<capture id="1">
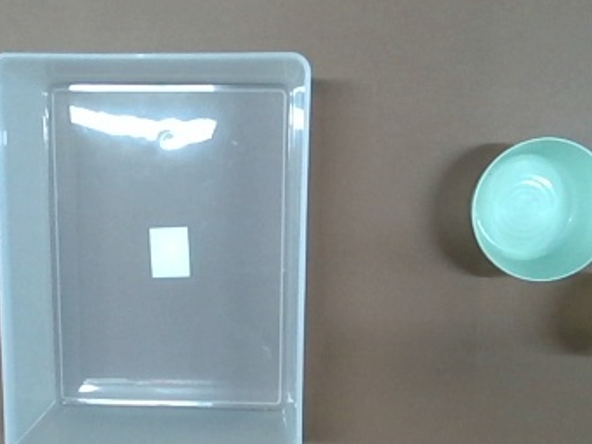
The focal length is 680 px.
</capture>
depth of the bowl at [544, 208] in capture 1 ~615 mm
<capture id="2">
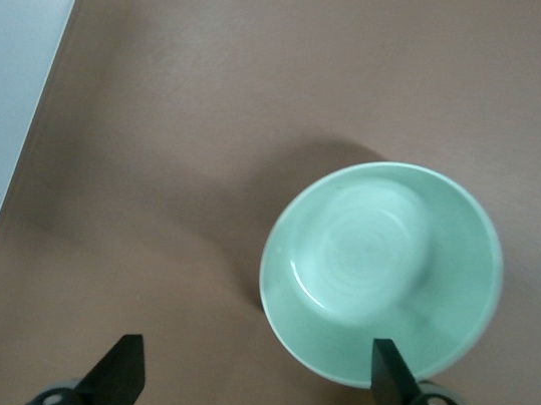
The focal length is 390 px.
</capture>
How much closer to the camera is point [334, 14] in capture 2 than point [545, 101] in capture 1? 410 mm
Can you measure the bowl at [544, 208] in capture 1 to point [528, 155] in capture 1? ~50 mm
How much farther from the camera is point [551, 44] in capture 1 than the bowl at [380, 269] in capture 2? 386 mm
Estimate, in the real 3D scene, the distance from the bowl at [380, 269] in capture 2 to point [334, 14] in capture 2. ~141 mm
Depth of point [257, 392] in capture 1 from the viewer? ~615 mm
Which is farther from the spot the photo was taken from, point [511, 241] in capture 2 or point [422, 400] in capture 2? point [511, 241] in capture 2
